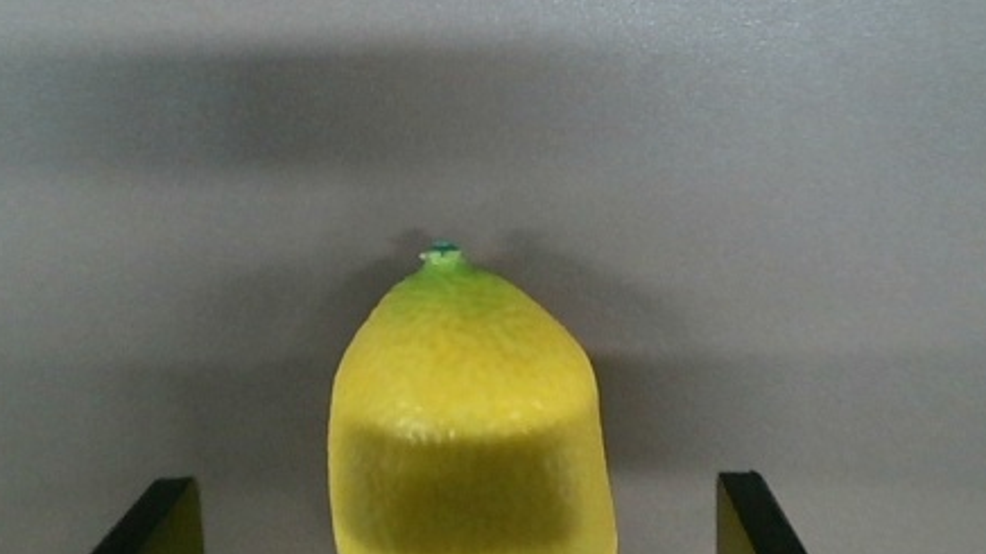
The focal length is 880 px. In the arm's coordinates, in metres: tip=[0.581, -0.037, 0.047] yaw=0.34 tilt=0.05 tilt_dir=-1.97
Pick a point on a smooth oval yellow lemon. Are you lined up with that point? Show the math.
Smooth oval yellow lemon: pixel (473, 469)
Spot straight below the gripper: (461, 487)
Offset right in the picture ≈ 0.003 m
Offset up in the picture ≈ 0.004 m
Picture right, in the arm's axes = (cos(yaw), sin(yaw)) = (cos(0.34), sin(0.34)) = (0.943, 0.333)
Picture up, in the arm's axes = (-sin(yaw), cos(yaw)) = (-0.333, 0.943)
Move = offset right · picture right + offset up · picture up = 0.003 · (0.943, 0.333) + 0.004 · (-0.333, 0.943) = (0.001, 0.005) m
Target = tip + move = (0.581, -0.037) + (0.001, 0.005) = (0.582, -0.032) m
Distance to move = √(0.001² + 0.005²) = 0.005 m
Lined up (within 0.02 m)? 0.005 < 0.02, so yes
